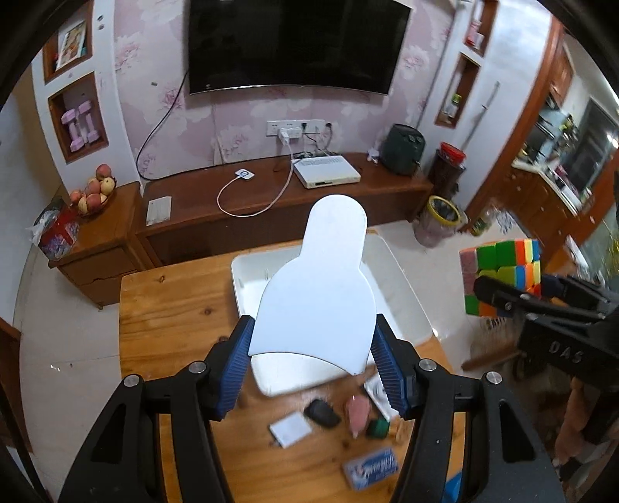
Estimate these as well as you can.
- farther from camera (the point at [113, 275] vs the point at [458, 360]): the point at [458, 360]
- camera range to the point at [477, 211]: 59.6 in
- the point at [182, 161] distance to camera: 41.3 in
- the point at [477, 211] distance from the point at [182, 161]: 80.5 in
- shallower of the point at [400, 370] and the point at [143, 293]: the point at [400, 370]
